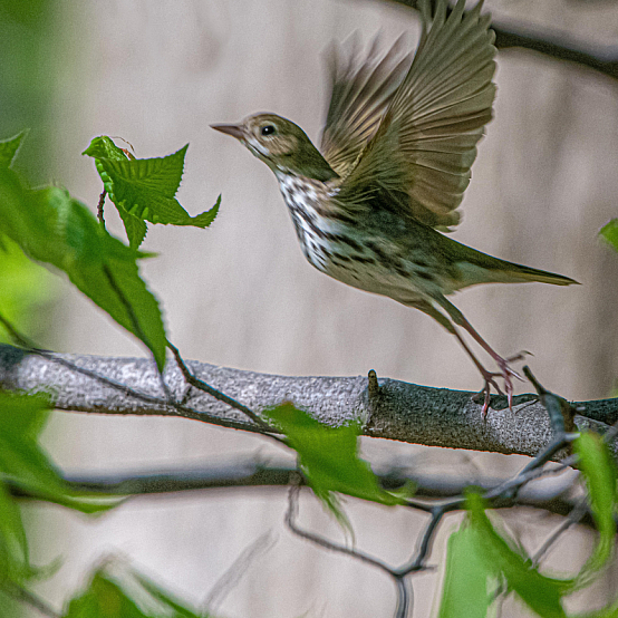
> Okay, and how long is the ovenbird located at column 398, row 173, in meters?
0.156 m
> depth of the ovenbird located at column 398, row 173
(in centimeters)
52.0 cm
